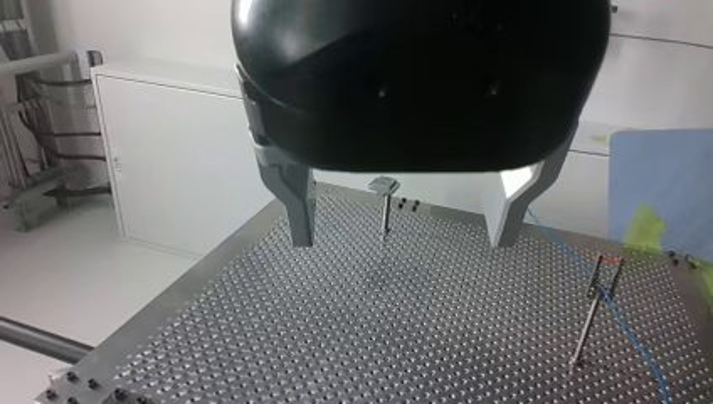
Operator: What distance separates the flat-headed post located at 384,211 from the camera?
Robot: Around 96.1 centimetres.
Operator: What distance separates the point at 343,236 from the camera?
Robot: Around 95.1 centimetres.
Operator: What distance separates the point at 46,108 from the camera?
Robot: Around 213.4 centimetres.
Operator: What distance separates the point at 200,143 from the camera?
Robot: Around 180.2 centimetres.
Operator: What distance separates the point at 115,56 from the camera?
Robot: Around 202.0 centimetres.
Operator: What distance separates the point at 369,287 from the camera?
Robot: Around 81.4 centimetres.
